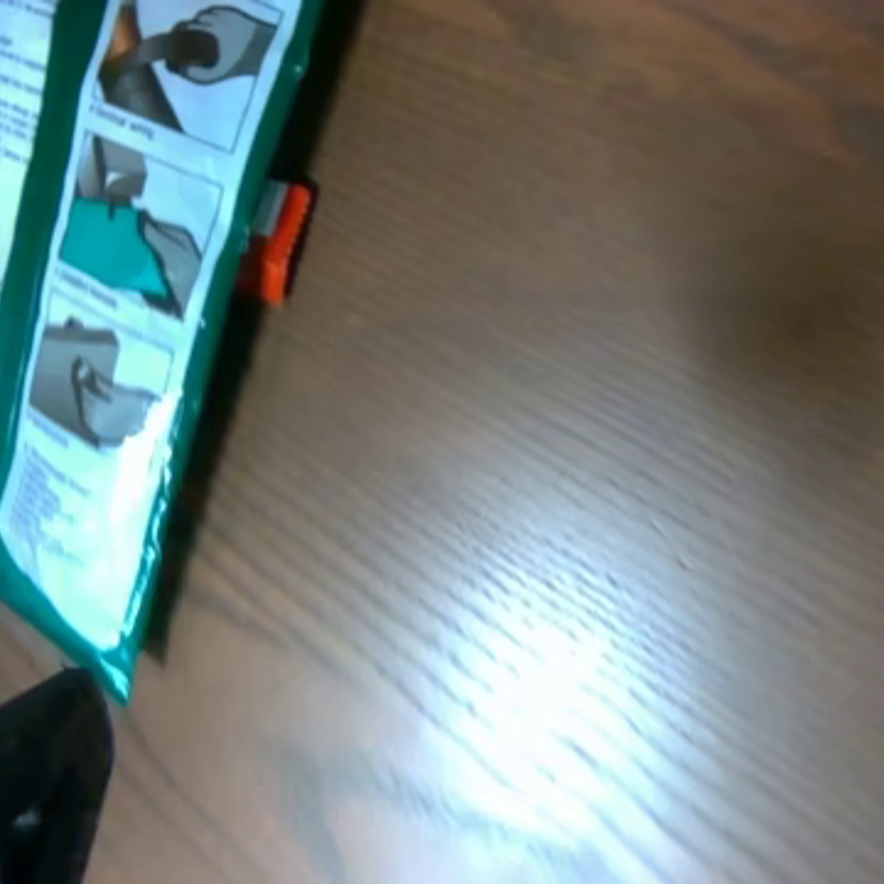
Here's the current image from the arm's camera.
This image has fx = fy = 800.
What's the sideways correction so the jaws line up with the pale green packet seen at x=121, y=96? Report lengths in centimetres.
10.2 cm to the left

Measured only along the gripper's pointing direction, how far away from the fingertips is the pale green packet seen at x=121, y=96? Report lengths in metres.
0.165 m

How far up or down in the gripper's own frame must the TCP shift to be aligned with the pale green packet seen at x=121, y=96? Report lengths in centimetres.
6.6 cm up

